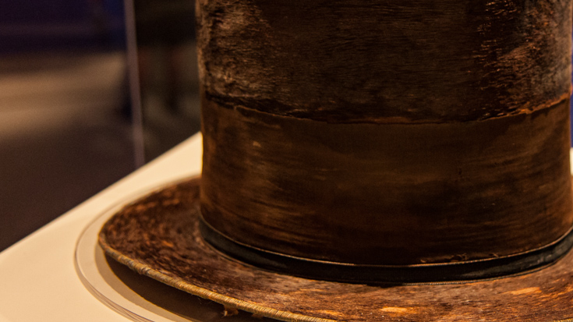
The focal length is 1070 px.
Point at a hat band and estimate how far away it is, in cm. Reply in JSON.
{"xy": [389, 270], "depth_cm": 50.5}
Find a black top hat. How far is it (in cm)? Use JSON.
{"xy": [392, 120], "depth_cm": 49.2}
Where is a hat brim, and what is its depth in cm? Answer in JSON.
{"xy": [415, 310], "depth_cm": 48.0}
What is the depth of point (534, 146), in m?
0.519
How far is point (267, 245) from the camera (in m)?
0.523
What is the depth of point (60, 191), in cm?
72.1
